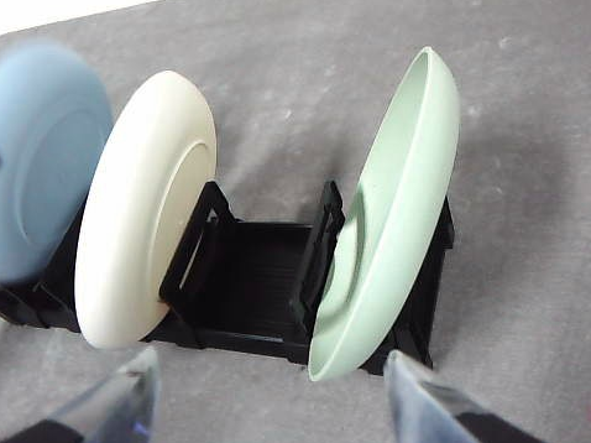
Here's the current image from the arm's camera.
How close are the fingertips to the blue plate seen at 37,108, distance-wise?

Approximately 31.6 cm.

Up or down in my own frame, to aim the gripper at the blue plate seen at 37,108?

Up.

